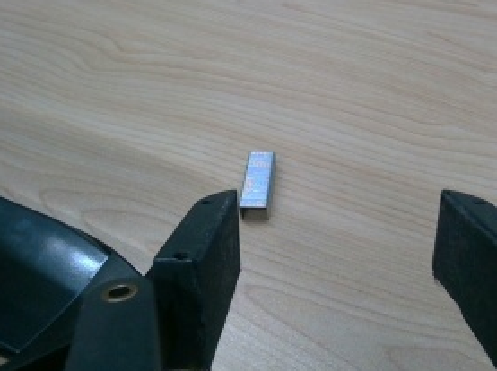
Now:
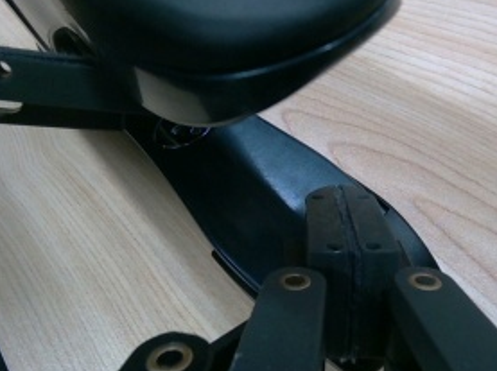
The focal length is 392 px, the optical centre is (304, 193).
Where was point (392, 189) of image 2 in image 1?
[130, 238]
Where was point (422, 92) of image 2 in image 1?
[158, 160]
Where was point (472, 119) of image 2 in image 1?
[194, 175]
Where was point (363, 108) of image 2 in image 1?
[110, 179]
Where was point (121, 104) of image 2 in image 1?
moved
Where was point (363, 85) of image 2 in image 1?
[111, 160]
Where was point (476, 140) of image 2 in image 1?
[195, 190]
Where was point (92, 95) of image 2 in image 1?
moved
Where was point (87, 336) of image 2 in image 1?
out of view
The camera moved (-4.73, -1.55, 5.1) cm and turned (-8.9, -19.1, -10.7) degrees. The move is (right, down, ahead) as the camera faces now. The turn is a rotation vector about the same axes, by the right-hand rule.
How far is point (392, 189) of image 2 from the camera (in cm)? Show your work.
In image 1: (130, 238)
Lens distortion: small
With the camera's turn undone = (130, 238) rotated by (8.9, 19.1, 10.7) degrees = (271, 157)
Shift in x = 271 − 392 = -121 px
Pixels from centre = 271 − 304 = -33 px
Depth = (focal length × move right − pixels from centre × move ahead) / shift = (392 × (-4.73) − (-33) × 5.1) / (-121) = (-1854.16 − (-168.3)) / (-121) = -1685.86 / (-121) = 13.9 cm
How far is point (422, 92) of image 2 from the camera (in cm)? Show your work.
In image 1: (158, 160)
Lens distortion: small
With the camera's turn undone = (158, 160) rotated by (8.9, 19.1, 10.7) degrees = (306, 87)
Shift in x = 306 − 422 = -116 px
Pixels from centre = 306 − 304 = 2 px
Depth = (focal length × move right − pixels from centre × move ahead) / shift = (392 × (-4.73) − 2 × 5.1) / (-116) = (-1854.16 − 10.2) / (-116) = -1864.36 / (-116) = 16.1 cm
